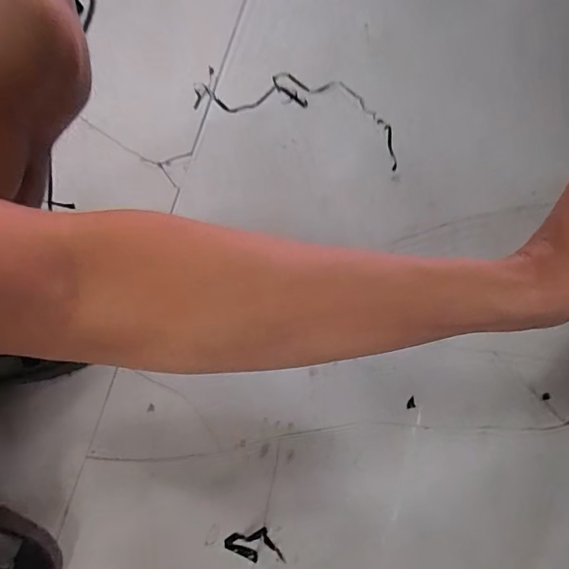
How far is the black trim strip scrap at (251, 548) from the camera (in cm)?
49.2
